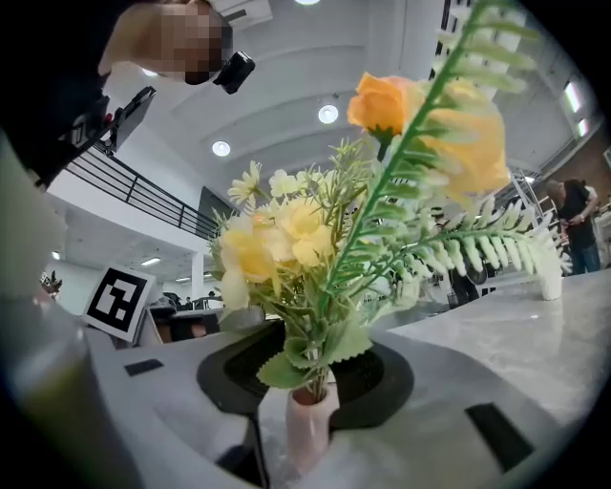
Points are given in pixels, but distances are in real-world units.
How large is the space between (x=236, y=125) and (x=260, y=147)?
1.118 m

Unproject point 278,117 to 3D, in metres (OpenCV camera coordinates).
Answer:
(-0.852, -3.986, 3.486)

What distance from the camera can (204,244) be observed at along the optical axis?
3715 mm

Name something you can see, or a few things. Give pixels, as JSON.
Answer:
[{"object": "small pink vase", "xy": [307, 426]}]

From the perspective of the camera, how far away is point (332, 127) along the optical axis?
403.7 centimetres

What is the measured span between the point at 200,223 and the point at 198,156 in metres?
2.439

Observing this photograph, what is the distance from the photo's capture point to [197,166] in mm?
4083

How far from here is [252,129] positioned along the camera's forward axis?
3637mm

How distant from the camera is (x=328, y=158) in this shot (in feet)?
17.204

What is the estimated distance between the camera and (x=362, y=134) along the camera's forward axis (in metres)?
4.241

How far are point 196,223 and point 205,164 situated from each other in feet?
7.673

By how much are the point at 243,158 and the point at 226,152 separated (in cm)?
149.2

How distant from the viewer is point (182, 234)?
10.115 ft

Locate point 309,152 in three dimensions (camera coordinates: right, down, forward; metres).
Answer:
(0.139, -3.667, 4.920)

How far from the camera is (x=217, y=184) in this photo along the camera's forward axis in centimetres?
493.7
